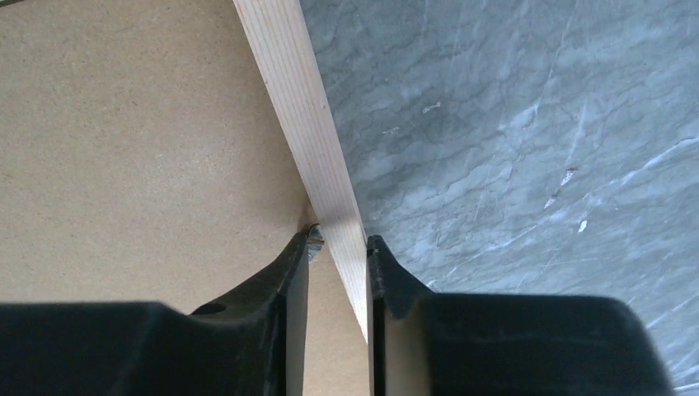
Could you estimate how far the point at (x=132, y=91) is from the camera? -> I'd estimate 11.6 centimetres.
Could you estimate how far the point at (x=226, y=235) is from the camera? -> I'd estimate 15.7 centimetres.
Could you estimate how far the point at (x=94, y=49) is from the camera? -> I'd estimate 10.7 centimetres.
